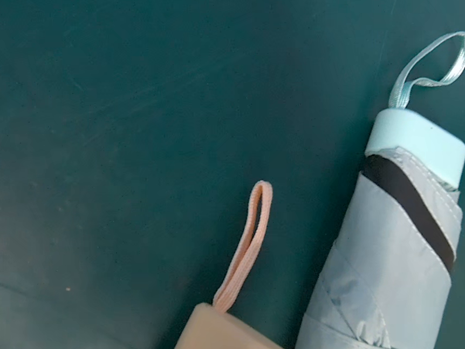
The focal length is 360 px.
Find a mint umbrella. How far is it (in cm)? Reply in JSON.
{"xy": [378, 290], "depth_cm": 15.2}
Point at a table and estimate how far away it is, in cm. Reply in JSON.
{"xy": [49, 64], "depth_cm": 13.1}
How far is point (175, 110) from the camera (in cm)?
14.9
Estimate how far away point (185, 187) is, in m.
0.152
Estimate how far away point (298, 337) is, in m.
0.164
